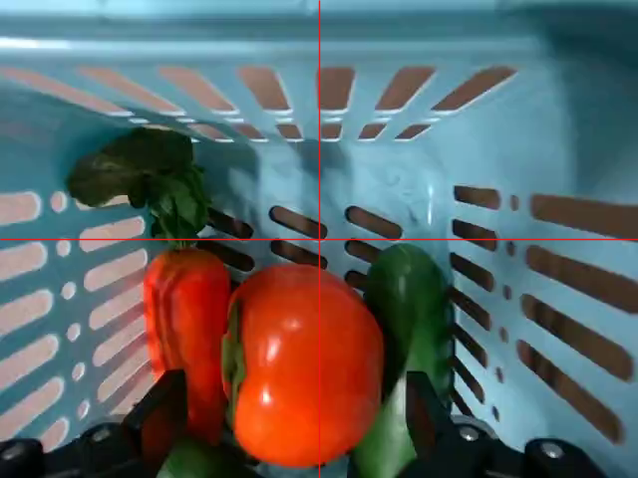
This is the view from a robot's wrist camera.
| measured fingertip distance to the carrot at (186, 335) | 59mm. |
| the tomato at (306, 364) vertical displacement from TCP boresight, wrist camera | Up by 8mm. |
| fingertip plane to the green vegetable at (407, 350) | 27mm. |
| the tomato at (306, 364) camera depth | 148mm. |
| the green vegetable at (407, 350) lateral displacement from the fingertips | Right by 50mm. |
